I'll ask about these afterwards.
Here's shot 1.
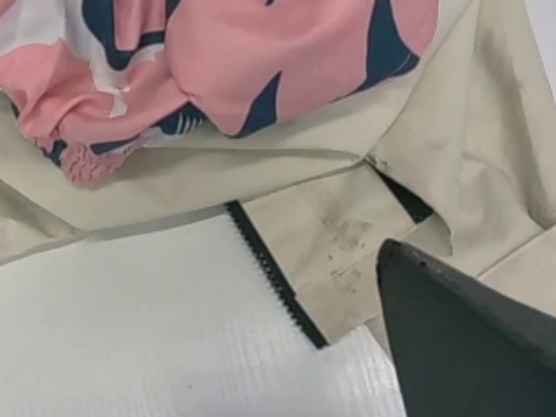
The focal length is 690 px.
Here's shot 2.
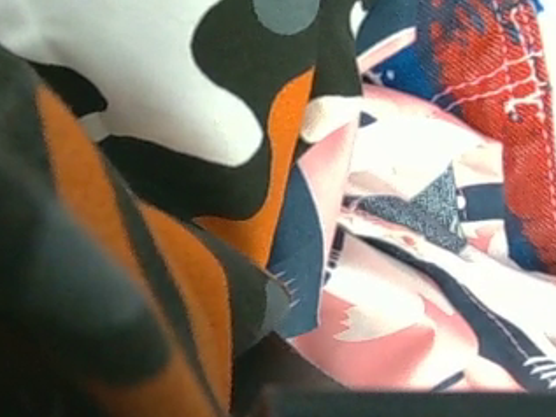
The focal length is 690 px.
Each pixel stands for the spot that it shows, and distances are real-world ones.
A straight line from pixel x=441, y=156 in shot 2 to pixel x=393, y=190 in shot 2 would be 1.4cm long.
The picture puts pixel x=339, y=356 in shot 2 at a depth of 16.1cm.
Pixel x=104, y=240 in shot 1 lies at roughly 31.9cm from the camera.
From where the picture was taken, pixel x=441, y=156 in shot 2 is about 17.2cm away.
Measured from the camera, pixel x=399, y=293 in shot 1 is 14.1cm away.
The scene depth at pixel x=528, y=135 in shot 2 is 18.2cm.
